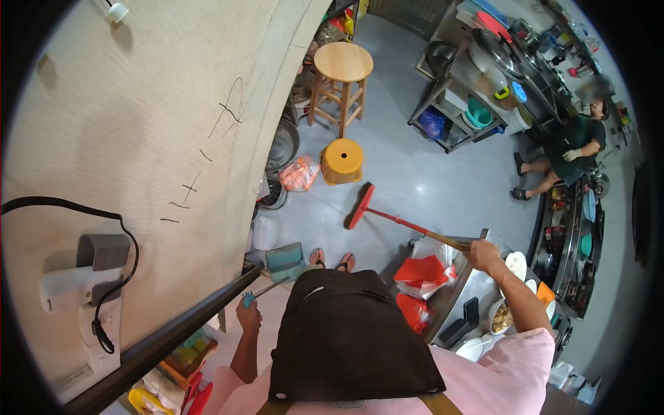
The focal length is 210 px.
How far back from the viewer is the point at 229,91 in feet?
0.866

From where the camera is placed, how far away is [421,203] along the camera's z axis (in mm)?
1467

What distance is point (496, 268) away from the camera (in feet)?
1.187

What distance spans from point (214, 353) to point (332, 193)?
1.664 meters

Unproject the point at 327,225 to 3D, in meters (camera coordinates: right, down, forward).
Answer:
(0.010, 0.069, 1.436)

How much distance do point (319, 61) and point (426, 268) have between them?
1.080 m

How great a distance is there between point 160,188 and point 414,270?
1023 mm

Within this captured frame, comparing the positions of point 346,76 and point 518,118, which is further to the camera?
point 518,118

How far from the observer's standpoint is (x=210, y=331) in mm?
1340

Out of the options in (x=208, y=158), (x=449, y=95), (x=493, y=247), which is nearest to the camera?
(x=208, y=158)

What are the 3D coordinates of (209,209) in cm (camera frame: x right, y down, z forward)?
(-25.4, -1.2, 41.2)

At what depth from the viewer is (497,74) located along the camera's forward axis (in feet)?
2.130

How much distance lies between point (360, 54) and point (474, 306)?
124.6 centimetres

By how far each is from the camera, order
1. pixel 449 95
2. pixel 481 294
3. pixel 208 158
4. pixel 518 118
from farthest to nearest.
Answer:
pixel 518 118 → pixel 449 95 → pixel 481 294 → pixel 208 158

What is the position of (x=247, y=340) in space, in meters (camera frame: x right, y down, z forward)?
(-0.218, 0.350, 0.488)

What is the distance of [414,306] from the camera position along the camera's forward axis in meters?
0.865

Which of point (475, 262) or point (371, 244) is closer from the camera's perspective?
point (475, 262)

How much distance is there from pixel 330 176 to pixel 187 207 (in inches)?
43.17

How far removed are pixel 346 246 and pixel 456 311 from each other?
876mm

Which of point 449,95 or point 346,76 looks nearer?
point 346,76

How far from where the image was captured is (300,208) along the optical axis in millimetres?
1464

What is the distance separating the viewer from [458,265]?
0.796m

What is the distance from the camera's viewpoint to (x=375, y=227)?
1477mm
